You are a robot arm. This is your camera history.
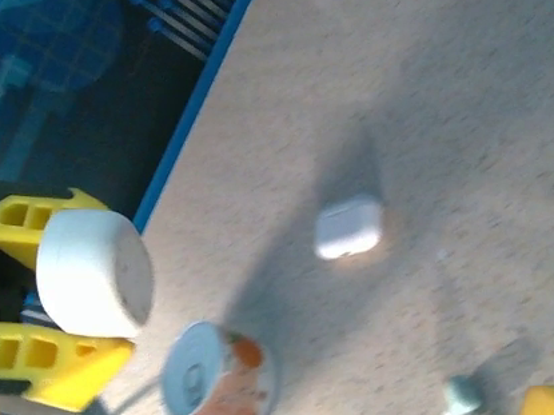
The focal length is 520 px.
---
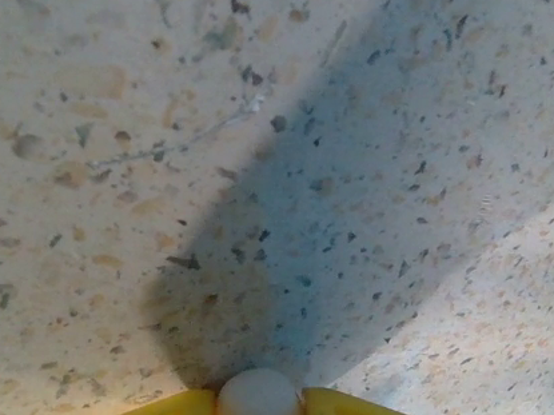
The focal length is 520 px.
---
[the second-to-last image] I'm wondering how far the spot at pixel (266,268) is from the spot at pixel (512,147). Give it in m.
0.229
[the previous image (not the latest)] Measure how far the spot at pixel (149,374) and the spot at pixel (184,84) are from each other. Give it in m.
0.437
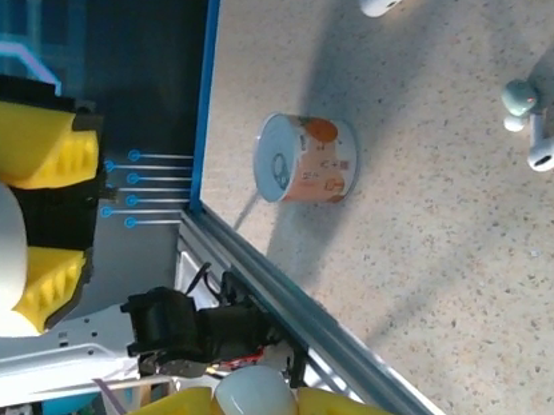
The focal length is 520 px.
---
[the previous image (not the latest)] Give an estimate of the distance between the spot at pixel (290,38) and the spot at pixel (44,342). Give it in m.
0.050
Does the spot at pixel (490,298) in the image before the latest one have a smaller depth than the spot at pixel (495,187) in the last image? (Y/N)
Y
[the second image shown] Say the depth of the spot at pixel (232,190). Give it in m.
0.069
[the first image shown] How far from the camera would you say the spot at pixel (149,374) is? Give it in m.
0.553
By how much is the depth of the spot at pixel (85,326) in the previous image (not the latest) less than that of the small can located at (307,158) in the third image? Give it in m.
0.344
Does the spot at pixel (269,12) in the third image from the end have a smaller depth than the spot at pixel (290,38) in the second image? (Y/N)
N
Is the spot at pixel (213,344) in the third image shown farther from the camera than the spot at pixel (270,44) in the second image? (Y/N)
Y
